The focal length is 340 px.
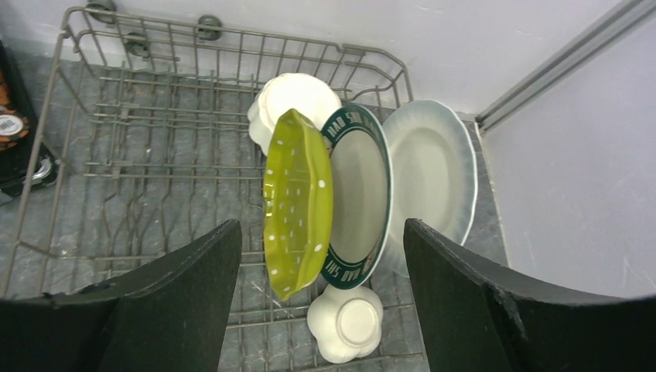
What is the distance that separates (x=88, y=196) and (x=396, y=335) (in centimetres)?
42.1

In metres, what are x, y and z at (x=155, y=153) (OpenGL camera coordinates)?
(-0.224, 0.044, -0.435)

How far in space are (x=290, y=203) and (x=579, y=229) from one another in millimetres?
418

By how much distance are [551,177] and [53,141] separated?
701 millimetres

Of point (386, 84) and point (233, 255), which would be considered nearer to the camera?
point (233, 255)

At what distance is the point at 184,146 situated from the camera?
44.9 centimetres

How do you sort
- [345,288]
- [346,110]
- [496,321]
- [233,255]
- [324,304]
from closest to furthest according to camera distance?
[496,321], [233,255], [345,288], [346,110], [324,304]

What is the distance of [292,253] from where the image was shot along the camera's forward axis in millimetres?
375

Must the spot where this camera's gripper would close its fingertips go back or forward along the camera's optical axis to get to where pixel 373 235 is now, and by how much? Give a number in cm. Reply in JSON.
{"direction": "forward", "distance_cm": 18.1}

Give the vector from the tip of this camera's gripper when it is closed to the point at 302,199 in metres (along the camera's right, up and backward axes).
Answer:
(-0.022, 0.004, -0.182)

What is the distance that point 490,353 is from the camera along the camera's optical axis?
0.072m

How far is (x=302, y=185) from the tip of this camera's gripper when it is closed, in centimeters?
19.8

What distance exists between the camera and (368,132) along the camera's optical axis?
34.4cm

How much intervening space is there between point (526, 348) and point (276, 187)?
38.4 cm

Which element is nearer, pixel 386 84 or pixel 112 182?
pixel 112 182

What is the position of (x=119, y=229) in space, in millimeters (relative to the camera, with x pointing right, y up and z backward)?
(-244, -49, -391)

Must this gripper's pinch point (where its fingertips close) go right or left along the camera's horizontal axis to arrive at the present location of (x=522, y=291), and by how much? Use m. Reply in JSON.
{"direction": "right", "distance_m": 0.043}

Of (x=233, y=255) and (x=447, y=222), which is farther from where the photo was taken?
(x=447, y=222)

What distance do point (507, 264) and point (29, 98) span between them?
0.694 meters

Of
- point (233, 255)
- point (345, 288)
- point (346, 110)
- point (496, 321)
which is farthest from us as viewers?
point (346, 110)

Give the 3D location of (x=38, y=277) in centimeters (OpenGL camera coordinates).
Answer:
(-30.6, -9.6, -35.1)

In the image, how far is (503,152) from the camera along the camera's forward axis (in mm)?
622

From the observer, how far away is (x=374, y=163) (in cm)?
33.9

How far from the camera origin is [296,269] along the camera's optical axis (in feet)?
1.121

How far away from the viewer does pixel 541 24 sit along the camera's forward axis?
0.458 m

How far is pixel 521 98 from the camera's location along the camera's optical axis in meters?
0.573

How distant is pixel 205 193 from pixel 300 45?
9.66 inches
